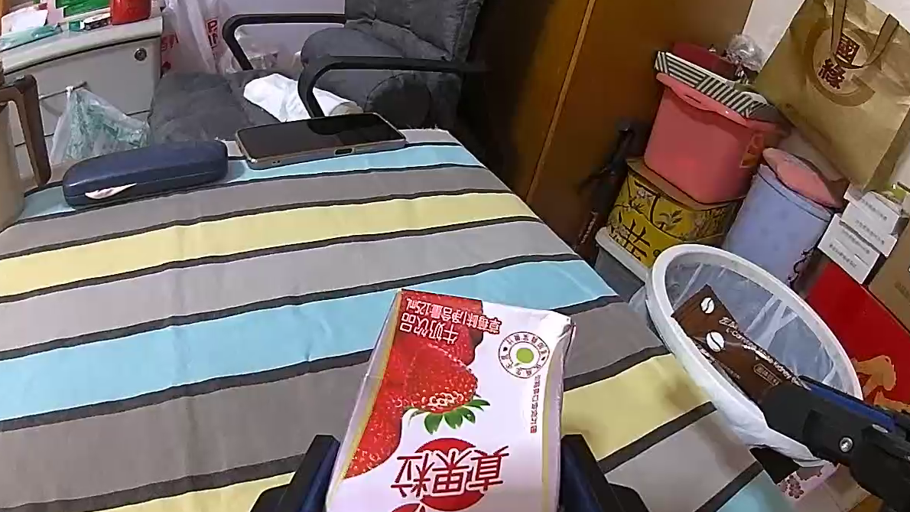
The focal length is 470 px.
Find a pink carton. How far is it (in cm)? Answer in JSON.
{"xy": [446, 474], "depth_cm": 9.8}
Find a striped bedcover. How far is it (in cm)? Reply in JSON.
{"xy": [72, 385], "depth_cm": 18.1}
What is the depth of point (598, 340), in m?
0.285
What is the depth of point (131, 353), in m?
0.205
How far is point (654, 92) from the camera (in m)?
0.809
